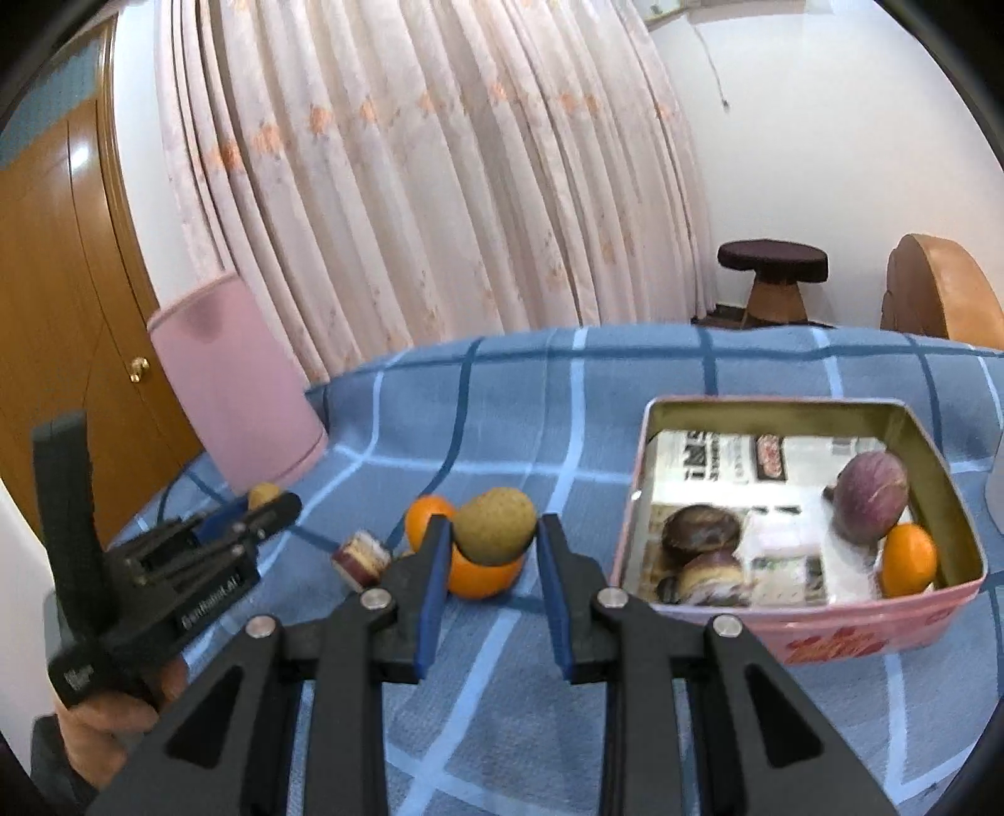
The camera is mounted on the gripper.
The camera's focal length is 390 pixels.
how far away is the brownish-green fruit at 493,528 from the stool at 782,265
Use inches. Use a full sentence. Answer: Measured in 3D, the distance from the stool at 782,265 to the brownish-green fruit at 493,528 is 76.2in.
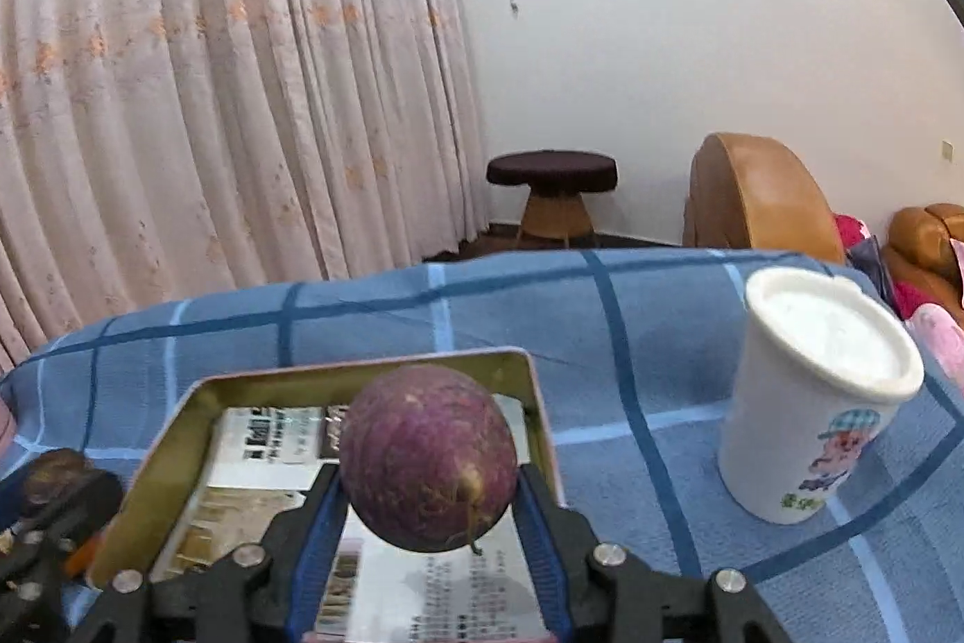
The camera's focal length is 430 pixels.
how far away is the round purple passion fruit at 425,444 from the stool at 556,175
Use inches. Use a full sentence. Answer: Measured in 3D, the distance from the stool at 556,175 to the round purple passion fruit at 425,444 is 72.2in.
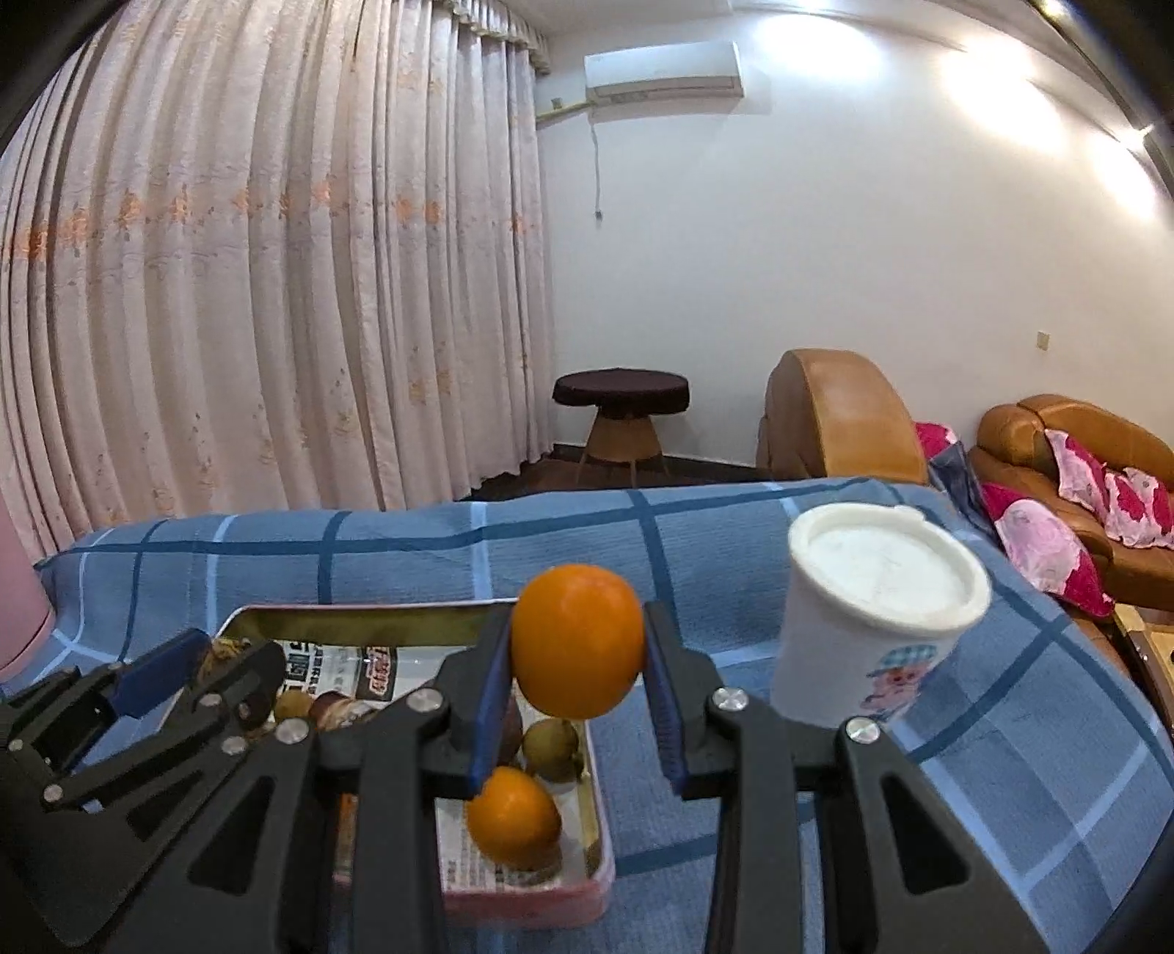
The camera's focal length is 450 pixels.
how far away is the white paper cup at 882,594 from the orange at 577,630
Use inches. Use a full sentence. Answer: Measured in 3D, the distance from the orange at 577,630 to the white paper cup at 882,594 is 4.8in.
